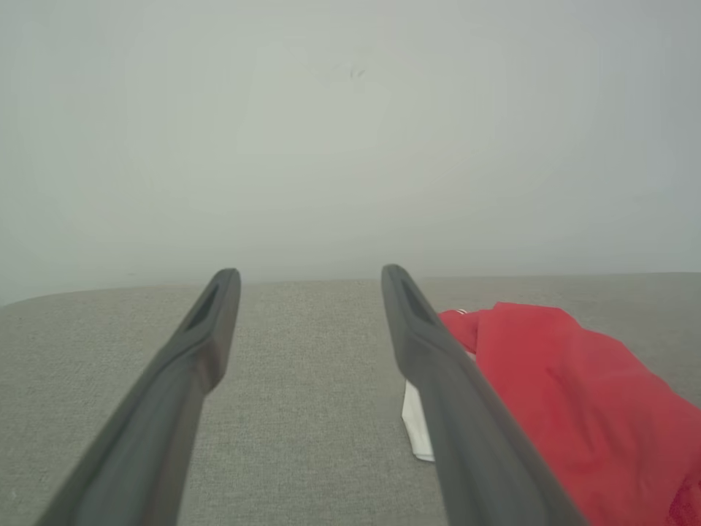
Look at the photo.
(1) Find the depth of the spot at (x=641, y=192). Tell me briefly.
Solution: I'd estimate 0.661 m.
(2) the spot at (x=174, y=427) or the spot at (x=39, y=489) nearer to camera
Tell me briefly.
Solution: The spot at (x=174, y=427) is nearer the lens.
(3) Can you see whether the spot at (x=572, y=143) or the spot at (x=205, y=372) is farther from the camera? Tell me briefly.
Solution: The spot at (x=572, y=143).
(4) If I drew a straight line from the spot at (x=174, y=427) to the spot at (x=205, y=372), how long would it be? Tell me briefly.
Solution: Around 0.016 m.
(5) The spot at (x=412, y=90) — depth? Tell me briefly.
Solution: It's 0.524 m away.
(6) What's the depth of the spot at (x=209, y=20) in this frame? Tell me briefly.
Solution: Roughly 0.442 m.
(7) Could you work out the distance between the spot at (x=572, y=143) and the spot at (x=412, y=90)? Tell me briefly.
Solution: roughly 0.289 m
